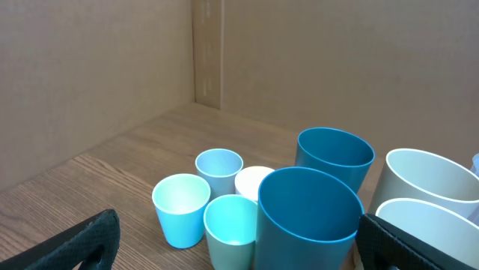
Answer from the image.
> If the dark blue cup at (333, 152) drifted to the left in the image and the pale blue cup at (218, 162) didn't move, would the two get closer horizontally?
Yes
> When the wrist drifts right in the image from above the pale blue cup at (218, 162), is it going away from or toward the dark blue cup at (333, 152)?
Toward
